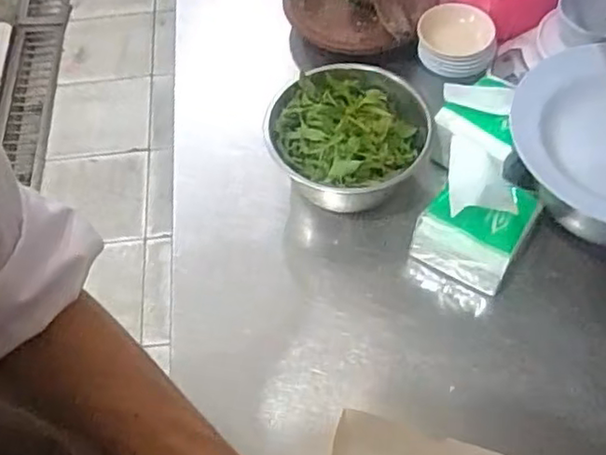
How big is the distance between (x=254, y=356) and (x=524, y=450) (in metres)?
0.255

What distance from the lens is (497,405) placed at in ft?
1.912

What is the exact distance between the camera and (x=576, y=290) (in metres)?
0.644

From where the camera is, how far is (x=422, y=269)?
2.180ft

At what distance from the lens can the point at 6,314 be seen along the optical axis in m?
0.342

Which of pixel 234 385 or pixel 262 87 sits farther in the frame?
pixel 262 87

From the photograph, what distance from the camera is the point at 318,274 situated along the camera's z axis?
679 millimetres

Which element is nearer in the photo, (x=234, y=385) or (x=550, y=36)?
(x=234, y=385)

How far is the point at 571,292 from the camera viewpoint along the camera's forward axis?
646 mm

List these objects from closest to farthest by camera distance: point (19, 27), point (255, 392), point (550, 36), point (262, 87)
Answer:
point (255, 392) → point (550, 36) → point (262, 87) → point (19, 27)

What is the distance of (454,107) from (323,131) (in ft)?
0.459

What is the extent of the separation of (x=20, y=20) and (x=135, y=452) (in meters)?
2.098

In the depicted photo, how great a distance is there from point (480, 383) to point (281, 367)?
0.186m

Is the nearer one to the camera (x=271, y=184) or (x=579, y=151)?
(x=579, y=151)

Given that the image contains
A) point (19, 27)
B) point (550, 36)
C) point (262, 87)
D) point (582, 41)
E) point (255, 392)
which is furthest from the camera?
point (19, 27)

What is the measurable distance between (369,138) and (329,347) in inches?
8.33

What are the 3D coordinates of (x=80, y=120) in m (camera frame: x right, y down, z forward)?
(-0.661, -0.318, 1.931)

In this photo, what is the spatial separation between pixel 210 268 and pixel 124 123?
1369 millimetres

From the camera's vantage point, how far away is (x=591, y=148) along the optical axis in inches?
24.19

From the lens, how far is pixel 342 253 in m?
0.691

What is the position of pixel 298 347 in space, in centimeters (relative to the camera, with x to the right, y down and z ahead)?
(-0.4, 11.6, 62.8)

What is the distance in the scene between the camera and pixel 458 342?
62.3 cm

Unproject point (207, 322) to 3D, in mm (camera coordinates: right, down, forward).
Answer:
(-96, 95, 652)
